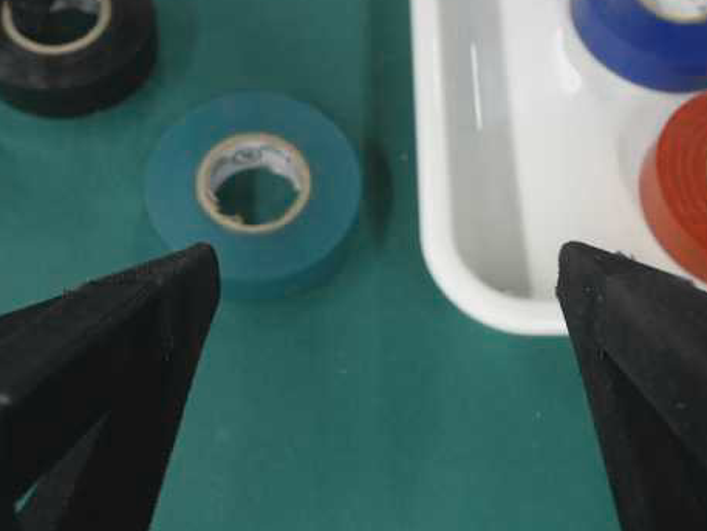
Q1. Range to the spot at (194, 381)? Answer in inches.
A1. Depth: 12.6 in.

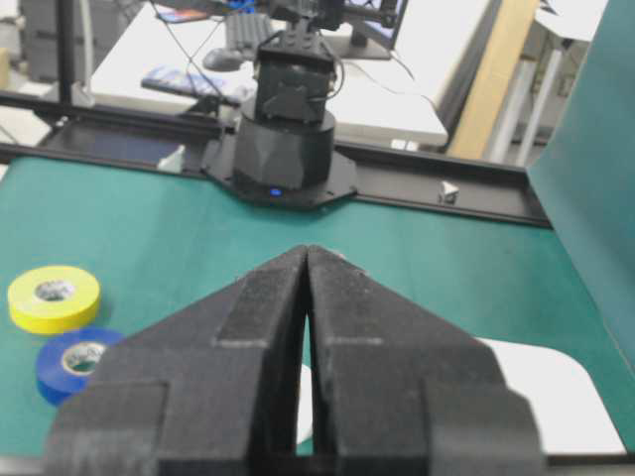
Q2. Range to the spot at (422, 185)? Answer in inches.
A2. Depth: 35.3 in.

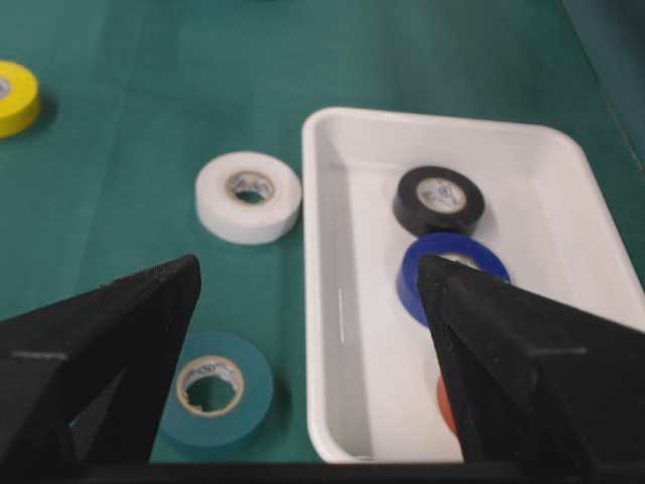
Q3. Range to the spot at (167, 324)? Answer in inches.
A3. Depth: 5.2 in.

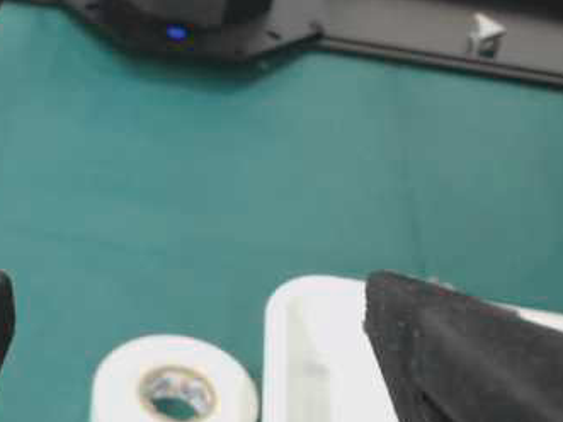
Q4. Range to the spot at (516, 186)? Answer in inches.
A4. Depth: 28.1 in.

